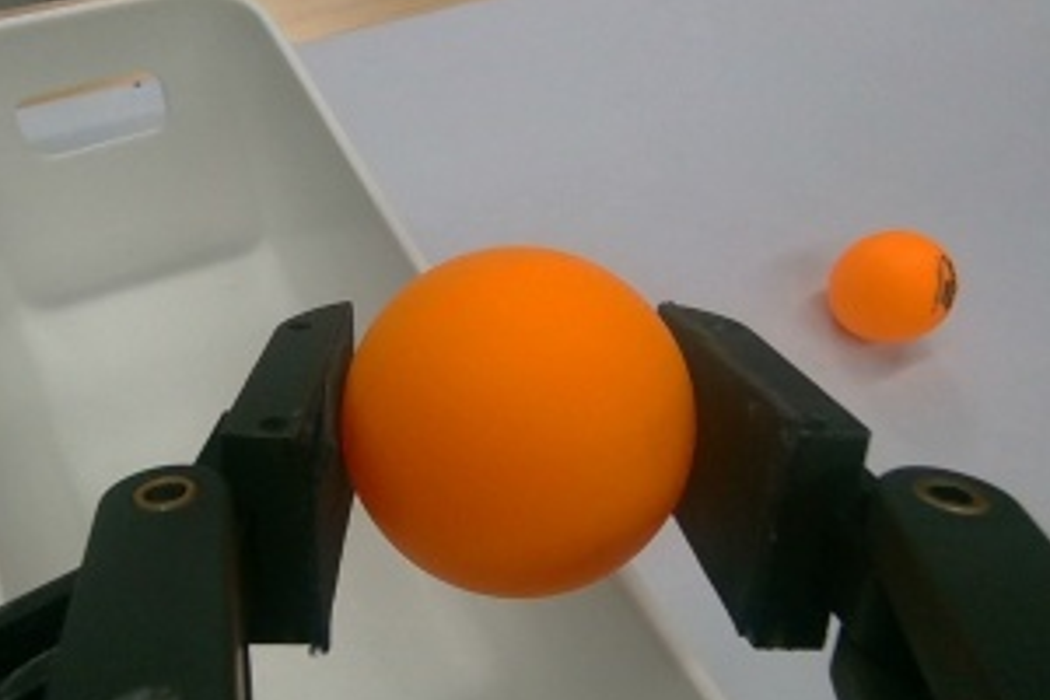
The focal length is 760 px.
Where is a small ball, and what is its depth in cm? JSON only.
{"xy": [894, 285], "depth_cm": 25.8}
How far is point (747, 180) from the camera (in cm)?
32.4
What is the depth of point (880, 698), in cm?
6.7
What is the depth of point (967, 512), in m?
0.067
